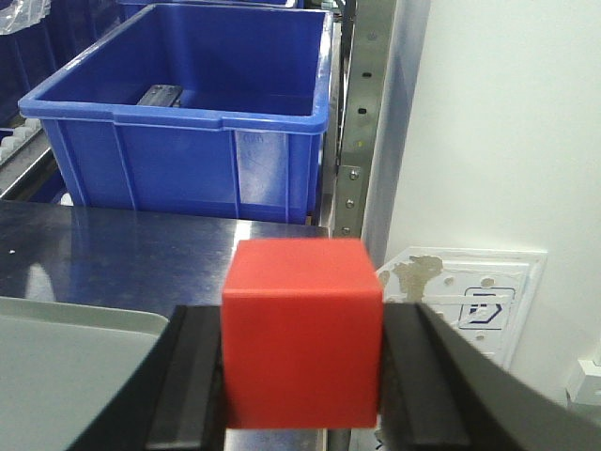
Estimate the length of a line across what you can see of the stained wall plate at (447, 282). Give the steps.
True size ≈ 29.4 cm
Endpoints: (386, 262), (528, 310)
Size in the image = √((528 − 386)² + (310 − 262)²) = 150 px
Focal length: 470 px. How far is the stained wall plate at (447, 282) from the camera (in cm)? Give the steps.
Distance from the camera = focal length × true size / size in the image = 470 × 29.4 / 150 = 92.1 cm
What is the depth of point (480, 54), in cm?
68.0
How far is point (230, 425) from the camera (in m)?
0.105
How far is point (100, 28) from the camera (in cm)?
110.3
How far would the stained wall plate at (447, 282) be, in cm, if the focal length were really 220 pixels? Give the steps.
Distance from the camera = focal length × true size / size in the image = 220 × 29.4 / 150 = 43.1 cm
